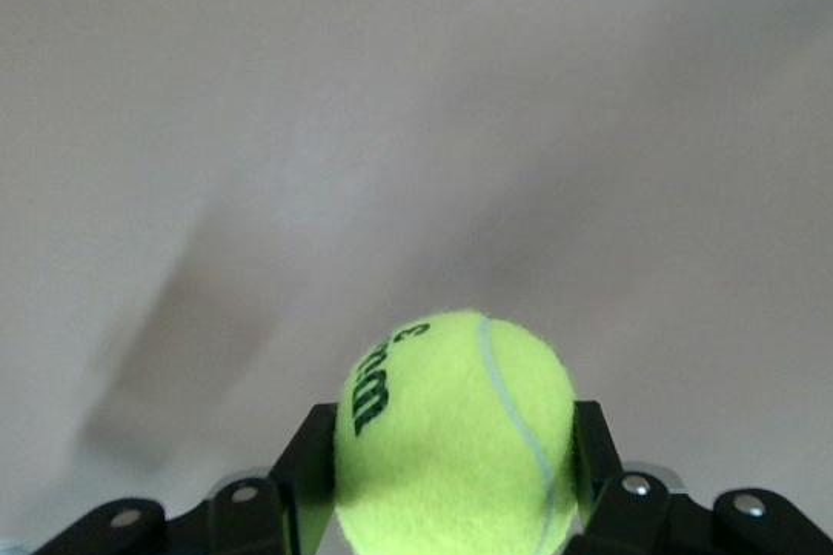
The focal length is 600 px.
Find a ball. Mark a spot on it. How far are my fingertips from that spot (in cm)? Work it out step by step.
Where the fingertips would meet: at (455, 426), depth ≈ 16.4 cm
Ball: at (455, 422), depth ≈ 12.8 cm
Forward = object depth − fingertip depth = 12.8 − 16.4 = -3.6 cm
Right of the fingertips ≈ 0.2 cm
Down from the fingertips ≈ -1.4 cm
Total distance = √(forward² + right² + down²) = √((-3.6)² + 0.2² + (-1.4)²) = 3.9 cm
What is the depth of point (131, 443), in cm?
46.8
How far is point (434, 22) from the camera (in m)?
0.31
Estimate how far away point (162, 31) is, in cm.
33.1
